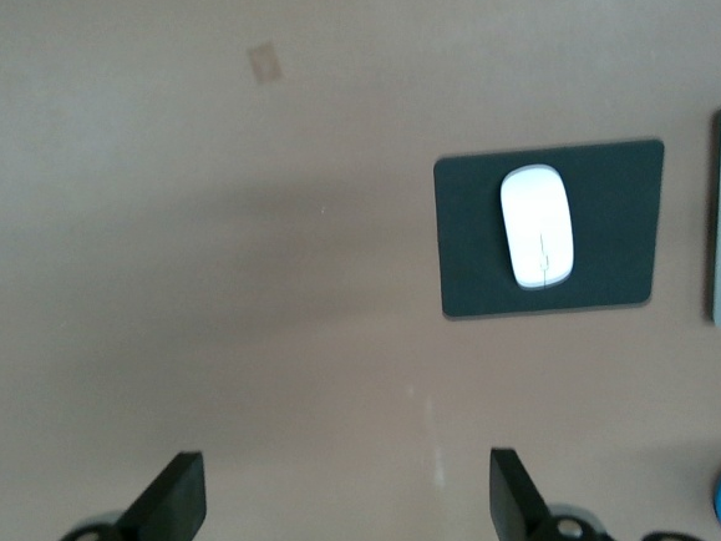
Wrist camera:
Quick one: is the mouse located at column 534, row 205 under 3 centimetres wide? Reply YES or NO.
NO
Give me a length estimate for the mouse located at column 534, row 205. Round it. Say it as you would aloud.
eleven centimetres
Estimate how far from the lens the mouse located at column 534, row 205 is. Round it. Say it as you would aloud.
forty-three centimetres
